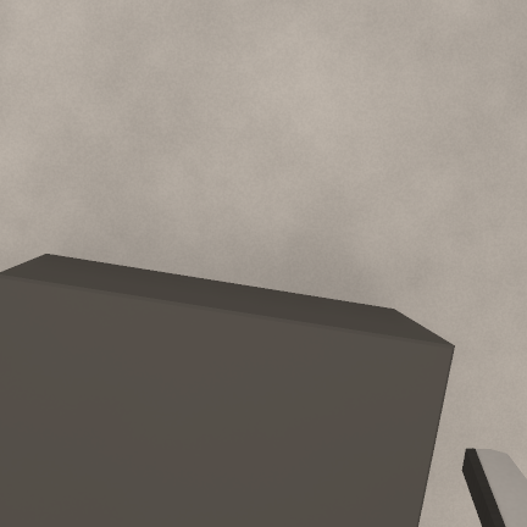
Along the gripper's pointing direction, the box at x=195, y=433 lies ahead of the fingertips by 5 cm.
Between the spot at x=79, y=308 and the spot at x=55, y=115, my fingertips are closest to the spot at x=79, y=308.
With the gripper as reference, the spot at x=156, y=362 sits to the left.
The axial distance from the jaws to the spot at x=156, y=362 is 5 cm.
